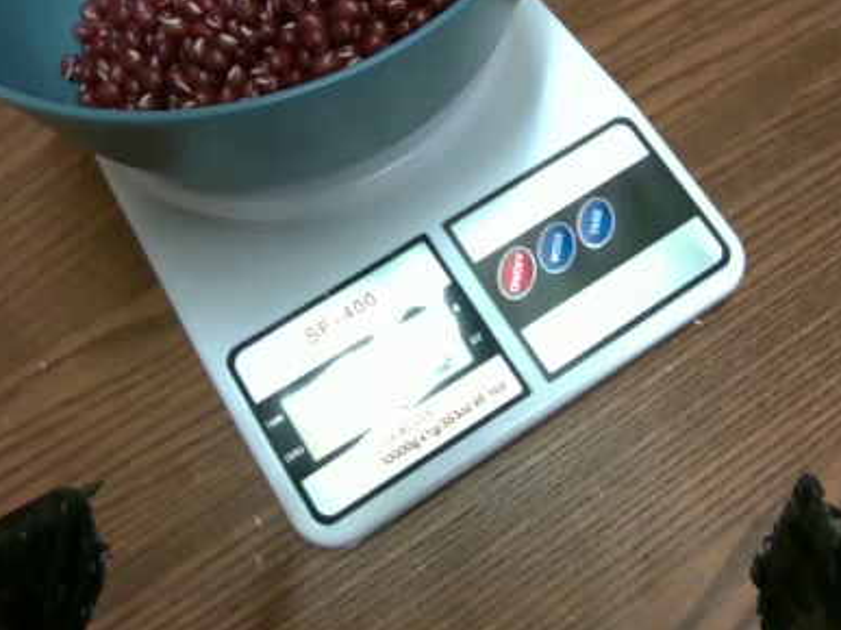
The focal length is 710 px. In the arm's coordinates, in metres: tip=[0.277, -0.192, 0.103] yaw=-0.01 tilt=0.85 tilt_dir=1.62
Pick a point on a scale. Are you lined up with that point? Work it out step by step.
Scale: pixel (416, 294)
Where the gripper would land if it went straight down: (464, 555)
Gap right in the image ≈ -0.013 m
Gap up in the image ≈ 0.070 m
Image right, in the arm's axes = (cos(yaw), sin(yaw)) = (cos(-0.01), sin(-0.01)) = (1.000, -0.010)
Image up, in the arm's axes = (-sin(yaw), cos(yaw)) = (0.010, 1.000)
Move = gap right × image right + gap up × image up = -0.013 × (1.000, -0.010) + 0.070 × (0.010, 1.000) = (-0.012, 0.070) m
Goal = tip + move = (0.277, -0.192) + (-0.012, 0.070) = (0.265, -0.122) m
Distance to move = √((-0.012)² + 0.070²) = 0.071 m
Lined up (within 0.02 m)? 0.071 ≥ 0.02, so no
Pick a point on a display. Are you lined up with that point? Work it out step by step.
Display: pixel (379, 374)
Where the gripper would land if it went straight down: (464, 555)
Gap right in the image ≈ -0.022 m
Gap up in the image ≈ 0.047 m
Image right, in the arm's axes = (cos(yaw), sin(yaw)) = (cos(-0.01), sin(-0.01)) = (1.000, -0.010)
Image up, in the arm's axes = (-sin(yaw), cos(yaw)) = (0.010, 1.000)
Move = gap right × image right + gap up × image up = -0.022 × (1.000, -0.010) + 0.047 × (0.010, 1.000) = (-0.022, 0.047) m
Goal = tip + move = (0.277, -0.192) + (-0.022, 0.047) = (0.255, -0.145) m
Distance to move = √((-0.022)² + 0.047²) = 0.052 m
Lined up (within 0.02 m)? 0.052 ≥ 0.02, so no
